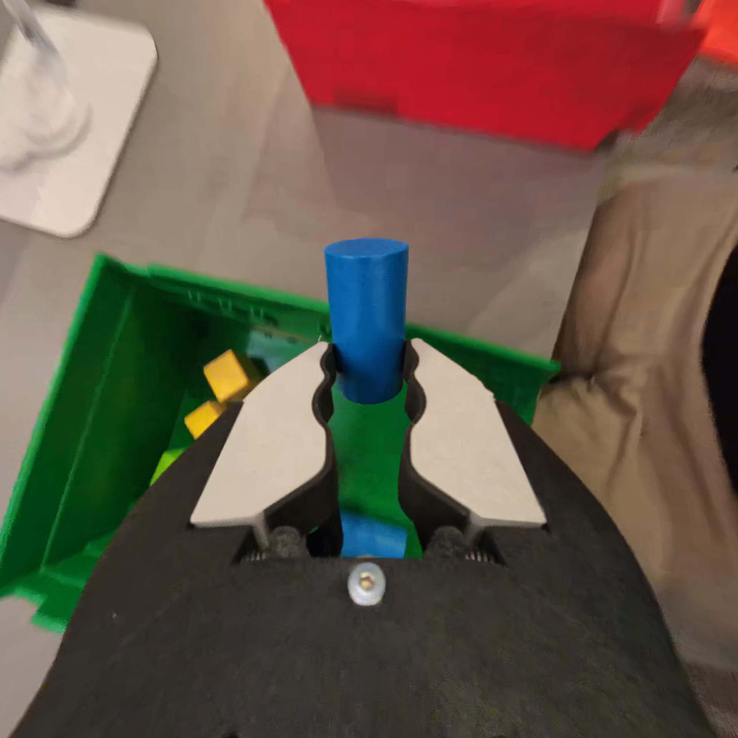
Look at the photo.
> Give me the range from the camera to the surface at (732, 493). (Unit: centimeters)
22.1 cm
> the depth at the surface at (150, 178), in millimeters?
310 mm
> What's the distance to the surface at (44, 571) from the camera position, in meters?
0.200 m
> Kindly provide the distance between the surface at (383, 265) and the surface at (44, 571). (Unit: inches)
11.3 in
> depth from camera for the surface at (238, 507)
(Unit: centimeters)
6.4 cm
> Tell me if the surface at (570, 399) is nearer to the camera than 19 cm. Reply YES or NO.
NO
